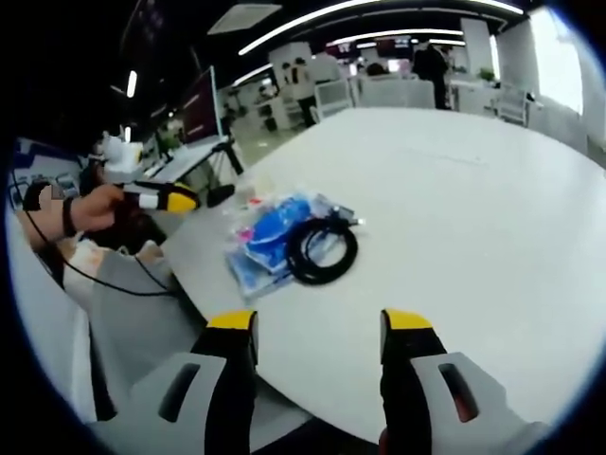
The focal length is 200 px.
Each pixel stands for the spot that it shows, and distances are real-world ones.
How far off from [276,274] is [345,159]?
37.1 centimetres

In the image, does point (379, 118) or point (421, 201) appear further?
point (379, 118)

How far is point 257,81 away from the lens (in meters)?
3.69

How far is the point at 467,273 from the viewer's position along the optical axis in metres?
0.20

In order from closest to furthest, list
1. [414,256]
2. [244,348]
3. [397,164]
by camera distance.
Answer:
1. [244,348]
2. [414,256]
3. [397,164]

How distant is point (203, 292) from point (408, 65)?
364.0 centimetres

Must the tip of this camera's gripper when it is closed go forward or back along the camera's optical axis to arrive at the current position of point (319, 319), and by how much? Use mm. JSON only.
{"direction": "forward", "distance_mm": 94}

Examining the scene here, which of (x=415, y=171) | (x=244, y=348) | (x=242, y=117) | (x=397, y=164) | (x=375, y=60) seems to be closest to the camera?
(x=244, y=348)

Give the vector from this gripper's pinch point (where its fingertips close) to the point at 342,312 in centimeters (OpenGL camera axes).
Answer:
(2.4, -5.3, -9.4)

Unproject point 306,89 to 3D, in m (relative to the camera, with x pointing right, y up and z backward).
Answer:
(-0.101, 2.145, -2.749)

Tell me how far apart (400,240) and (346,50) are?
3761 millimetres

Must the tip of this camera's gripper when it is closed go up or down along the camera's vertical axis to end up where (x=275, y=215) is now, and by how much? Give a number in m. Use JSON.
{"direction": "up", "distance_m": 0.066}

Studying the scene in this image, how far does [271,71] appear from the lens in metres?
3.48

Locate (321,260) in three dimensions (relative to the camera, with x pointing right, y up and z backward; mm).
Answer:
(13, -56, -289)

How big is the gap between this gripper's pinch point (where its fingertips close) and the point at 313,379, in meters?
0.12

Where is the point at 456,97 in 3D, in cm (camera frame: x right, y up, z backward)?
(201.1, 173.7, -183.6)

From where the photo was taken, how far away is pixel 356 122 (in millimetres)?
788

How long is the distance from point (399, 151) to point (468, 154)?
206 mm

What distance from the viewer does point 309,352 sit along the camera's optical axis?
19.2cm

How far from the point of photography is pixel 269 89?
375.1 cm

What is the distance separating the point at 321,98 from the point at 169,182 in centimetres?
288.1

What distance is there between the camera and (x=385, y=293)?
22.3 centimetres

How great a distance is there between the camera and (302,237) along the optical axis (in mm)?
307

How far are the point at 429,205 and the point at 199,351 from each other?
366mm

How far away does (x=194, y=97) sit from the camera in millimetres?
514

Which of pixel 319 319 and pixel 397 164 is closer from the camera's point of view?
pixel 319 319

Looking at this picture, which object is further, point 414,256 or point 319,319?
point 414,256
